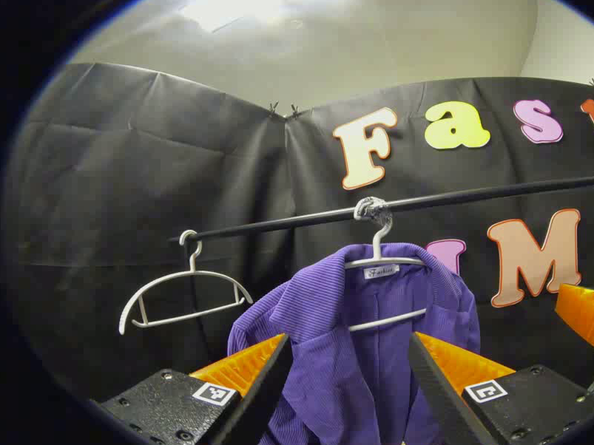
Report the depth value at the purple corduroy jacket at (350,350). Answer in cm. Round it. 21 centimeters
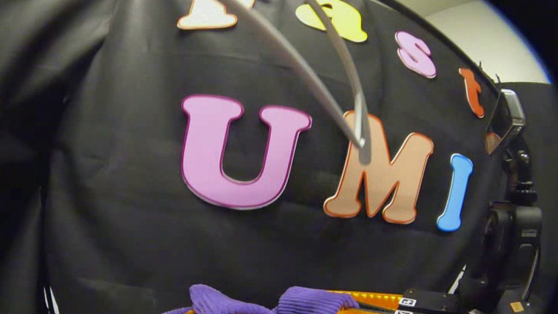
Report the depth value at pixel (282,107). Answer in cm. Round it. 59 centimeters
